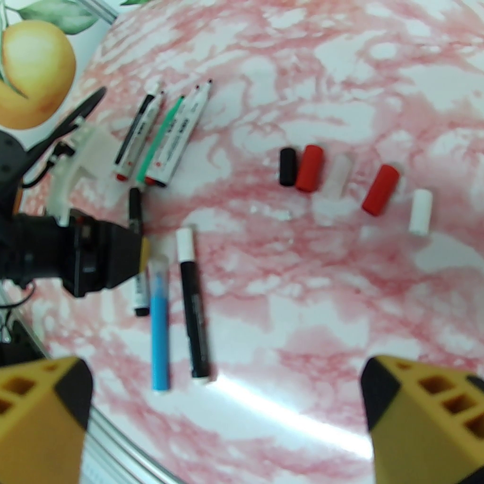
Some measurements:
Q: If a line-scan sensor read this frame column by column starting from the right edge, which would it capture first, the blue pen at (x=158, y=266) or the red cap at (x=312, y=163)?
a: the red cap b: the blue pen
A: a: the red cap
Q: To protect a centred gripper from the blue pen at (x=158, y=266), on which side should a bumper pad go, right or left?
a: right b: left
A: b: left
Q: Numbering them 1 and 2 from the right in this photo, which gets number 1, the black pen at (x=190, y=274) or the red cap at (x=312, y=163)?
a: the red cap b: the black pen
A: a: the red cap
